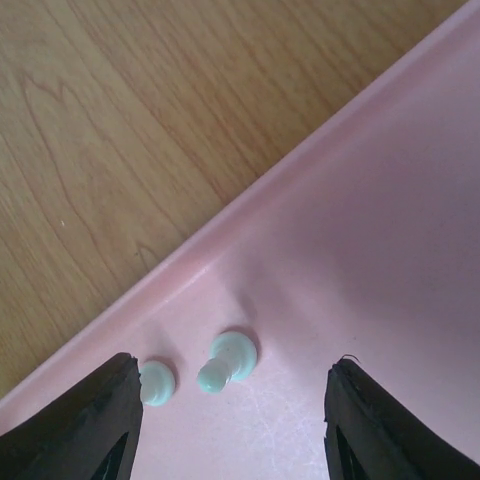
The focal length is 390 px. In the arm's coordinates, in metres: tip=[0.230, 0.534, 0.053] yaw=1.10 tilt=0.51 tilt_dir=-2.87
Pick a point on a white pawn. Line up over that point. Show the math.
White pawn: at (233, 350)
Spot straight below the gripper: (272, 338)
Offset right in the image ~ -0.010 m
Offset up in the image ~ -0.003 m
Image right, in the arm's axes = (cos(yaw), sin(yaw)) = (cos(1.10), sin(1.10)) = (0.454, 0.891)
Image up, in the arm's axes = (-sin(yaw), cos(yaw)) = (-0.891, 0.454)
Move = offset right * image right + offset up * image up = -0.010 * (0.454, 0.891) + (-0.003) * (-0.891, 0.454) = (-0.002, -0.010) m
Goal = tip + move = (0.230, 0.534) + (-0.002, -0.010) = (0.228, 0.524) m
Distance to move = sqrt((-0.002)**2 + (-0.010)**2) = 0.010 m
Already lined up (within 0.02 m)? 0.010 < 0.02, so yes
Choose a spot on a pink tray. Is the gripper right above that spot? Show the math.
Pink tray: at (393, 244)
Spot straight below the gripper: (272, 338)
Offset right in the image ~ 0.035 m
Offset up in the image ~ 0.031 m
Image right, in the arm's axes = (cos(yaw), sin(yaw)) = (cos(1.10), sin(1.10)) = (0.454, 0.891)
Image up, in the arm's axes = (-sin(yaw), cos(yaw)) = (-0.891, 0.454)
Move = offset right * image right + offset up * image up = 0.035 * (0.454, 0.891) + 0.031 * (-0.891, 0.454) = (-0.012, 0.045) m
Goal = tip + move = (0.230, 0.534) + (-0.012, 0.045) = (0.218, 0.579) m
Distance to move = sqrt((-0.012)**2 + 0.045**2) = 0.047 m
Lined up (within 0.02 m)? 0.047 >= 0.02, so no
